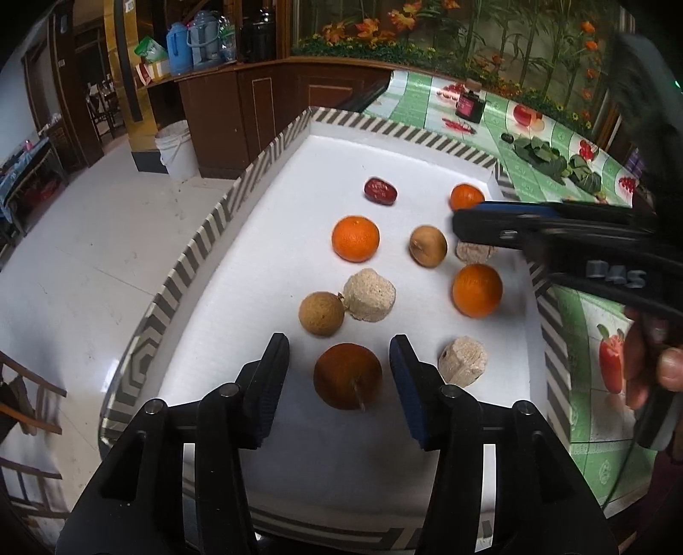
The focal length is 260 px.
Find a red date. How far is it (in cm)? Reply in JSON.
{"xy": [378, 191], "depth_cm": 20.4}
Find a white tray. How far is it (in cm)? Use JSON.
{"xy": [340, 478], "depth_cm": 10.0}
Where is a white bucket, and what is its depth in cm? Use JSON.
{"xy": [174, 141], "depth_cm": 129.3}
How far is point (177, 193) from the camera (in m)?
1.449
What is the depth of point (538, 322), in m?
0.142
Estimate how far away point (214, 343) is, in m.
0.133
